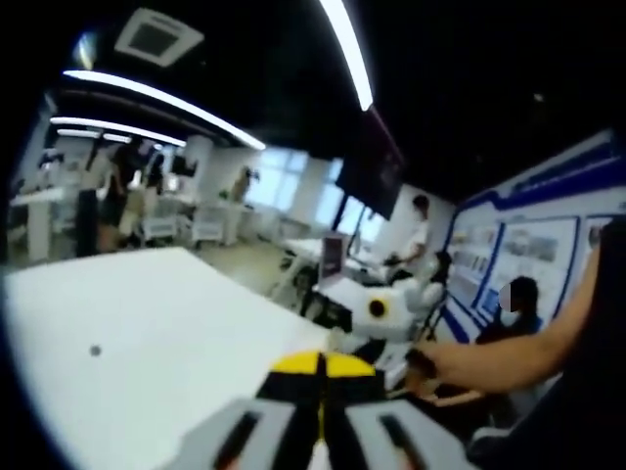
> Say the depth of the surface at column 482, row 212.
2.28 m, roughly.
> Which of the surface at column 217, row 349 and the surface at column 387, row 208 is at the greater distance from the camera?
The surface at column 387, row 208, I'd say.
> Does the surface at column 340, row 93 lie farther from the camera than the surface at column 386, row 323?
Yes.
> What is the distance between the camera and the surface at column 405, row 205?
About 3.88 m from the camera.
